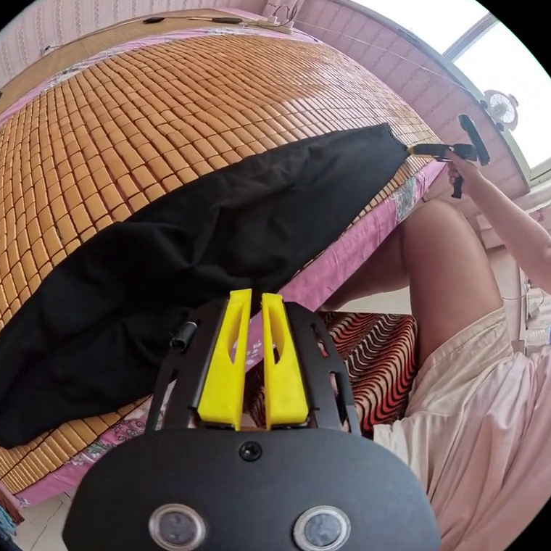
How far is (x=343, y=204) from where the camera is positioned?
0.321 metres

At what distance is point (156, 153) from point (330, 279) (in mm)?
326

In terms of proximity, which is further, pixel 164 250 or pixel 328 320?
pixel 328 320

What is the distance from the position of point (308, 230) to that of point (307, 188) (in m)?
0.072

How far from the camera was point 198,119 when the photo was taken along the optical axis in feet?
0.959

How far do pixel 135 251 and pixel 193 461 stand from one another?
212mm

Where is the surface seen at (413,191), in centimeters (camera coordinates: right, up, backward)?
(37.2, 23.0, -45.6)

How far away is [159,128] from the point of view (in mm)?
261

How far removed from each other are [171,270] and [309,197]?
0.219m

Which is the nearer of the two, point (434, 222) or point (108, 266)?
point (108, 266)

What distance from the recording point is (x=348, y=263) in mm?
324

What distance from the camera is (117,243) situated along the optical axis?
0.588 ft

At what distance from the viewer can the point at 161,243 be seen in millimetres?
197

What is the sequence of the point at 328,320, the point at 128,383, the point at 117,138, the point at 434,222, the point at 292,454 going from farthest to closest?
the point at 328,320
the point at 434,222
the point at 117,138
the point at 128,383
the point at 292,454

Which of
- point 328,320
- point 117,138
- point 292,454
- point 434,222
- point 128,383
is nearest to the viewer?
point 292,454

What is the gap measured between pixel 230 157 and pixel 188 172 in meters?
0.072

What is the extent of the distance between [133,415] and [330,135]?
56.5 cm

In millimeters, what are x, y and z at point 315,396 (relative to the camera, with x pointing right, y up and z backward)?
(15, -42, -64)

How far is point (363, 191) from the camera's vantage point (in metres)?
0.350

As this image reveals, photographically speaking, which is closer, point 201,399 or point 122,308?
point 201,399

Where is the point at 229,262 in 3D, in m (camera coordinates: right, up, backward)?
(-0.054, 0.015, -0.234)

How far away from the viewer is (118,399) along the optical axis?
0.154 meters

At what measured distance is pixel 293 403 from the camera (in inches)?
2.43
